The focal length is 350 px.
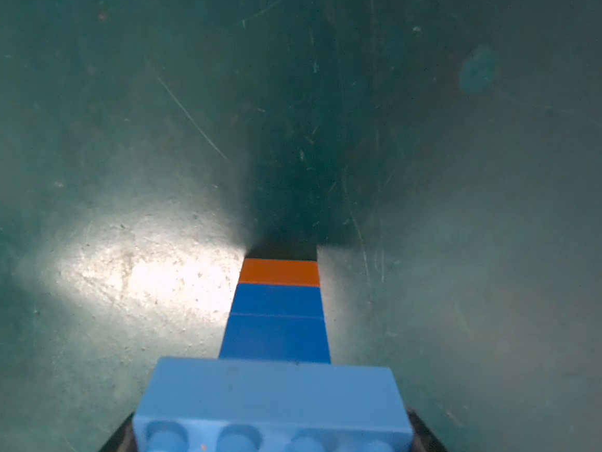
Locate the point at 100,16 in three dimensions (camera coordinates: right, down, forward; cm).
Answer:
(-7.2, -6.9, 11.8)

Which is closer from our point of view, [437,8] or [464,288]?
[437,8]

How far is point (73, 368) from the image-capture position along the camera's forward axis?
16.4cm

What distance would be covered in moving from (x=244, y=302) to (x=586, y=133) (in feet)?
0.450

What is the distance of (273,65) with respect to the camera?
12.7 centimetres

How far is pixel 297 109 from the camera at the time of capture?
132 mm

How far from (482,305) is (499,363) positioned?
32 millimetres

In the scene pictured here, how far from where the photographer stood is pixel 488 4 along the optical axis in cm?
12.6

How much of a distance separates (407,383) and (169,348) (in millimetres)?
116

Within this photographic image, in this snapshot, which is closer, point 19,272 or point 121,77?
point 121,77

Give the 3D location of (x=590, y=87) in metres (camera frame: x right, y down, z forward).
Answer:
(0.101, -0.045, 0.137)

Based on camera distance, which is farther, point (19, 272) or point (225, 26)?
point (19, 272)

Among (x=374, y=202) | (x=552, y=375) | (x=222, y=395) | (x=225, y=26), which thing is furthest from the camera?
(x=552, y=375)

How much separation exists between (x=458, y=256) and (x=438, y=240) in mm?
11

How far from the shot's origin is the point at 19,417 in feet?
0.566

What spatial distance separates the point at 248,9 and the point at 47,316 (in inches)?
6.09

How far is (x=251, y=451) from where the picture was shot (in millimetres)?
74

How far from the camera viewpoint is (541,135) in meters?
0.141

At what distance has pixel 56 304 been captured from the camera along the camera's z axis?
0.152 metres

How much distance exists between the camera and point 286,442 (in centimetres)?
7.6

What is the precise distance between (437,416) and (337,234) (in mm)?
106

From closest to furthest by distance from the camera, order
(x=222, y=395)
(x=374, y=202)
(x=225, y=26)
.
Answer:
(x=222, y=395), (x=225, y=26), (x=374, y=202)

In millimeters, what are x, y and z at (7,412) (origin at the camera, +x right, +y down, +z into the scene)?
(-160, 94, 171)
